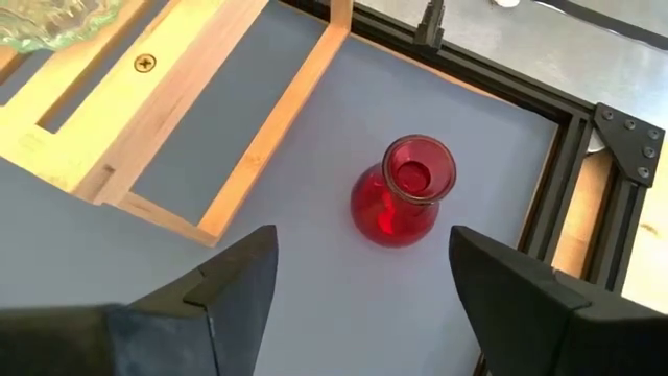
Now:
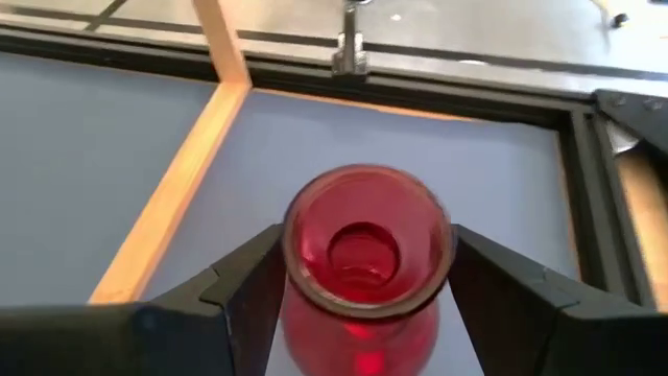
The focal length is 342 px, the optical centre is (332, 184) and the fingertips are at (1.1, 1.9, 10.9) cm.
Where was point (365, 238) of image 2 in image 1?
[417, 169]
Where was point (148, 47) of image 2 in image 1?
out of view
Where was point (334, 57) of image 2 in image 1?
[419, 27]
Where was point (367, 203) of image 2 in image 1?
[425, 154]
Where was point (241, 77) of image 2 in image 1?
[346, 24]
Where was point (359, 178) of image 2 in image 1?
[426, 143]
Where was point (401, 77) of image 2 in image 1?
[464, 56]
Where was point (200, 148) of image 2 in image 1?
[312, 74]
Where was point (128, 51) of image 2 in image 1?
out of view
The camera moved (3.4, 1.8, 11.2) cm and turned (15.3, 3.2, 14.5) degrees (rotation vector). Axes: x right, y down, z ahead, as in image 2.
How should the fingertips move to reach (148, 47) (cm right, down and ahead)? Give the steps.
Match in image 1: out of view, so can't triangulate
Depth by eye ≈ 27.7 cm
Right of the camera ≈ -15.1 cm
Down from the camera ≈ -11.2 cm
From the fingertips = (right, down, depth) - fingertips = (-15.1, -11.2, 27.7) - (1.1, 1.9, 10.9) = (-16.2, -13.1, 16.8) cm
Would the fingertips close on that exact spot? no
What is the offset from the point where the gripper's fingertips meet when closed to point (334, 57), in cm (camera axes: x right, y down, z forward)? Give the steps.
Match in image 1: (419, 27)
Lens distortion: small
Without the rotation = (419, 27) rotated by (-15.3, -3.2, -14.5) degrees = (365, 115)
Shift in y = 115 - 57 = 58 px
Pixels from centre = 115 - 184 = -69 px
Depth = (focal length * move down - pixels from centre * move ahead) / shift = (342 * 1.8 - (-69) * 11.2) / 58 = (615.6 - (-772.8)) / 58 = 1388.4 / 58 = 23.9 cm
Right of the camera = (x - centre x) * depth / focal length = (334 - 332) * 23.9 / 342 = 0.1 cm
Down from the camera = (y - centre y) * depth / focal length = (57 - 184) * 23.9 / 342 = -8.9 cm
From the fingertips = (right, down, depth) - fingertips = (0.1, -8.9, 23.9) - (1.1, 1.9, 10.9) = (-1.0, -10.8, 13.0) cm
Would the fingertips close on that exact spot? no
